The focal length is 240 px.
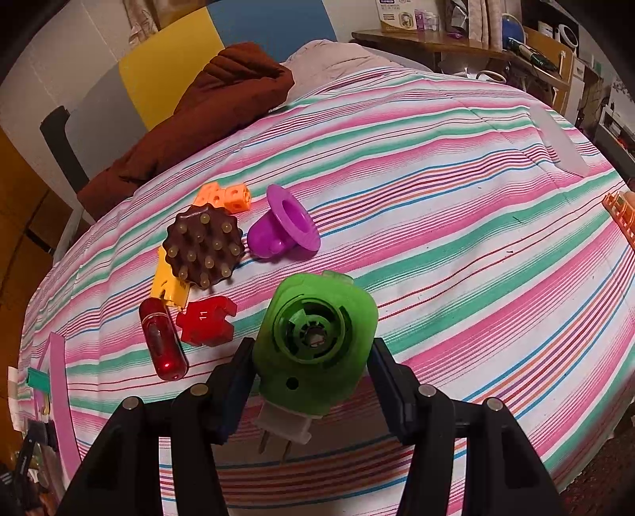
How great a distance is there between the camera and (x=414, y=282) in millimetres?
153

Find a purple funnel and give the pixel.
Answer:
[284, 228]

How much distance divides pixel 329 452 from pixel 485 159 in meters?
0.30

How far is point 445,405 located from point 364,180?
197 mm

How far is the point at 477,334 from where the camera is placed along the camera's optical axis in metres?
0.12

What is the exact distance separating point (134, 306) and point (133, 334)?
0.03 metres

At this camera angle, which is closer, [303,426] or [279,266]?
[303,426]

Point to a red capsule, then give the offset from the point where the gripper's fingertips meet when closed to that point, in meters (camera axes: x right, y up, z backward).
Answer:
(163,341), offset (-0.111, -0.012, -0.023)

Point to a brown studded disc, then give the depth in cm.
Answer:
(204,246), 16.5 cm

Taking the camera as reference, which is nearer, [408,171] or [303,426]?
[303,426]

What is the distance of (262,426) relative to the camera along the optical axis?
0.10 m

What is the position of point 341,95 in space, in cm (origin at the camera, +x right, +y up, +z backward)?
(4.7, 28.5, -30.5)

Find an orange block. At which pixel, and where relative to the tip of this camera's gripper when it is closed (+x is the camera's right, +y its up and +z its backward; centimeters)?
[226, 197], offset (-8.3, 11.3, -8.6)

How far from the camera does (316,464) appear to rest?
110mm

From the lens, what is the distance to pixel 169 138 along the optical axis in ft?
0.98

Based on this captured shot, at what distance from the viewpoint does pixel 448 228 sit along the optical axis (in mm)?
167

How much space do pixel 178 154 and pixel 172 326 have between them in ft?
0.94

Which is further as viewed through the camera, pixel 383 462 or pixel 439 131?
pixel 439 131

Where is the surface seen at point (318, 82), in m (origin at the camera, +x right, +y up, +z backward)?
(0.014, 0.396, -0.380)

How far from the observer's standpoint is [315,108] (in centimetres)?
29.7

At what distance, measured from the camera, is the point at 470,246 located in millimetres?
153
